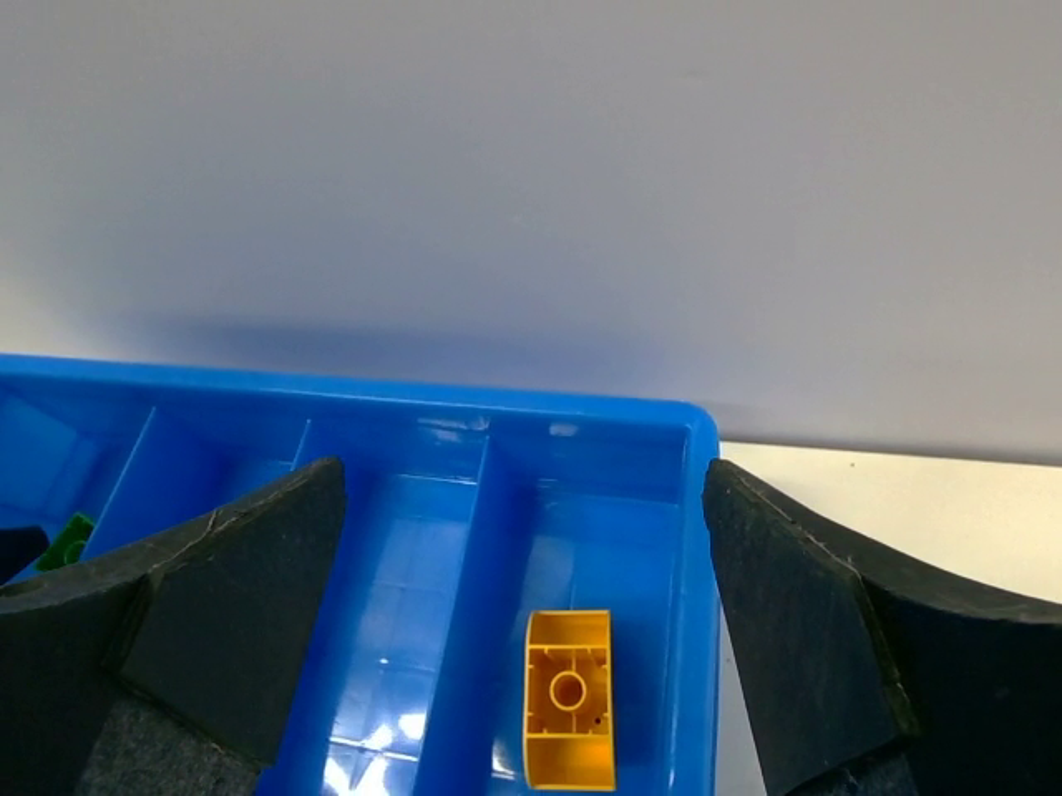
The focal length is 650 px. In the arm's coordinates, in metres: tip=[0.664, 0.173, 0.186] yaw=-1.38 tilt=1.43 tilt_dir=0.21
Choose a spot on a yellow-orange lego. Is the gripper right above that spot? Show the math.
Yellow-orange lego: at (569, 755)
Going straight down, the gripper lands at: (583, 611)
Offset right in the picture ≈ -0.006 m
Offset up in the picture ≈ -0.052 m
Picture right, in the arm's axes = (cos(yaw), sin(yaw)) = (cos(-1.38), sin(-1.38)) = (0.190, -0.982)
Picture up, in the arm's axes = (-sin(yaw), cos(yaw)) = (0.982, 0.190)
Move = offset right * picture right + offset up * picture up = -0.006 * (0.190, -0.982) + (-0.052) * (0.982, 0.190) = (-0.052, -0.004) m
Target = tip + move = (0.664, 0.173) + (-0.052, -0.004) = (0.612, 0.169) m
Length of the move = sqrt((-0.052)^2 + (-0.004)^2) = 0.052 m
Lined up (within 0.02 m)? 0.052 >= 0.02, so no
